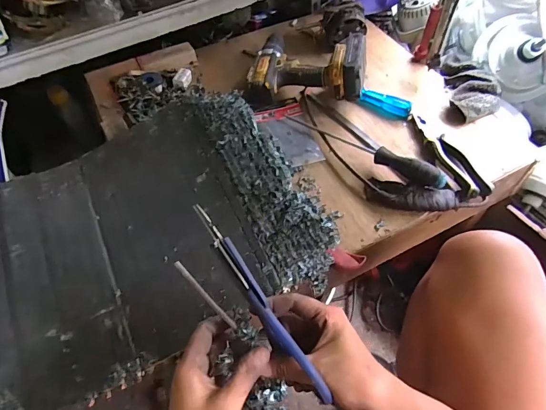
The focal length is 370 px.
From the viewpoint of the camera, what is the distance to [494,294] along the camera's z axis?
395 millimetres

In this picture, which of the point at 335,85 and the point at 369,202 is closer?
the point at 369,202

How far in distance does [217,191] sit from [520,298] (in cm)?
38.2

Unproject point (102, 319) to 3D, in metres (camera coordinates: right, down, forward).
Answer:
(-0.226, 0.151, 0.488)

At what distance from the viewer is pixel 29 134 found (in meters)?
1.002

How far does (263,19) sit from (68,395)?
1017mm

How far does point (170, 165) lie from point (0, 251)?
0.888 ft

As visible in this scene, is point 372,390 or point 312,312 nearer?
point 372,390

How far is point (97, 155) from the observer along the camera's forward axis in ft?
1.962

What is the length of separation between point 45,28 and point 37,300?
0.549 metres

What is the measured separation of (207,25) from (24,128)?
1.837 ft

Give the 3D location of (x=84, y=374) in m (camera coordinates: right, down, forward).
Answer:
(-0.234, 0.211, 0.457)

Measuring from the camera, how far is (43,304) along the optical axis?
49.9cm

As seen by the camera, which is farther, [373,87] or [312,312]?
[373,87]

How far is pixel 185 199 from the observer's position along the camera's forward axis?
1.737 ft

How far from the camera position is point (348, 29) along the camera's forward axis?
75.5cm

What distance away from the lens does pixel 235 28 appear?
100.0cm

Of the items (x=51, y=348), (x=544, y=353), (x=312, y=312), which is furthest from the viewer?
(x=51, y=348)

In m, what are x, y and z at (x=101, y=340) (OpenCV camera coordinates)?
(-0.221, 0.175, 0.476)

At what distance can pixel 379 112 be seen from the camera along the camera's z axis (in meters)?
0.691

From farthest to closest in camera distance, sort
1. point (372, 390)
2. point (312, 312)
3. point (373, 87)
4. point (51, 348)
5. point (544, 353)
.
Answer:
1. point (373, 87)
2. point (51, 348)
3. point (544, 353)
4. point (312, 312)
5. point (372, 390)

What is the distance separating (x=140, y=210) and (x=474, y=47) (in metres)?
0.718

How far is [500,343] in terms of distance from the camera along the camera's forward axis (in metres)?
0.386
